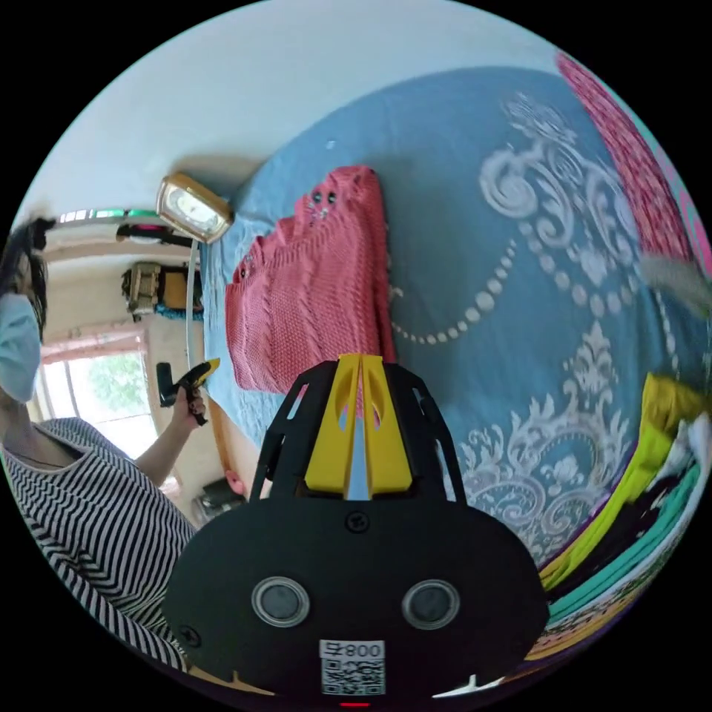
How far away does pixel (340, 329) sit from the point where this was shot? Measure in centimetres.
Relative to the camera, pixel (340, 329) sits at a depth of 30.4 cm.

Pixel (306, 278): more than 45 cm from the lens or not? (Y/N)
N

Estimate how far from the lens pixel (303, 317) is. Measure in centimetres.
The camera is separated from pixel (303, 317) by 34.7 cm.

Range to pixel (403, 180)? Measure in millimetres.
From the viewpoint of this photo, pixel (403, 180) is 257 mm away.

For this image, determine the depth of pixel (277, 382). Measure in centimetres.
Pixel (277, 382) has a depth from the camera of 42.2 cm.

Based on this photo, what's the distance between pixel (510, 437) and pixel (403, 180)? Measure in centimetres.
The real-world distance between pixel (510, 437) and pixel (403, 180) is approximately 41.5 cm.

